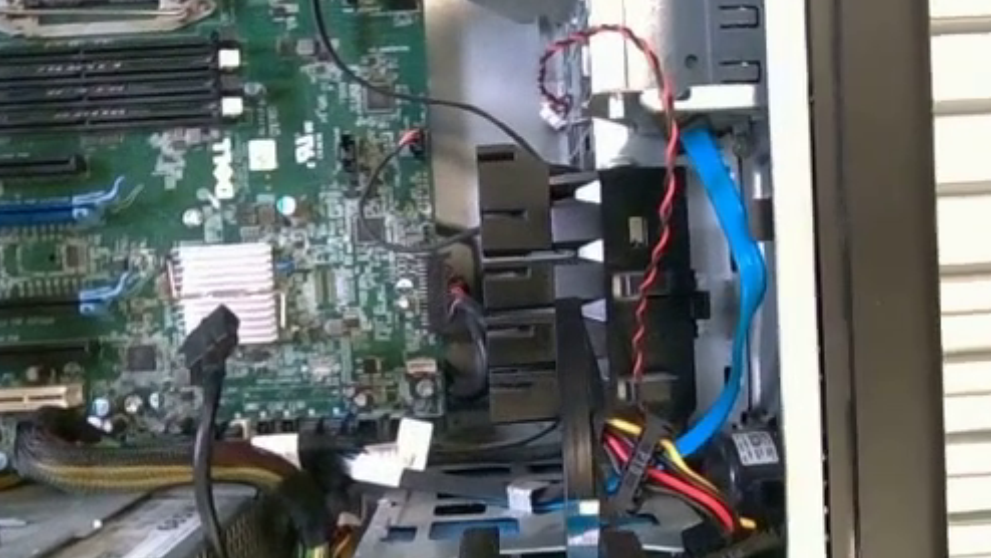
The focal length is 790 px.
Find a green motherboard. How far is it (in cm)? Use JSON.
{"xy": [57, 209], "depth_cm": 34.6}
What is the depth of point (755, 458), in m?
0.239
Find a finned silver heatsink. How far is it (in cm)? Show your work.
Location: (231, 277)
Endpoints: (178, 296), (276, 293)
Size in pixels = sqrt((276 - 178)^2 + (296 - 293)^2) = 98 px
Real size ≈ 4.4 cm
Depth = focal length * real size / size in pixels = 790 * 4.4 / 98 = 35.5 cm
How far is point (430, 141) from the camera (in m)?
0.357
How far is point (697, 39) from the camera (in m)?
0.274
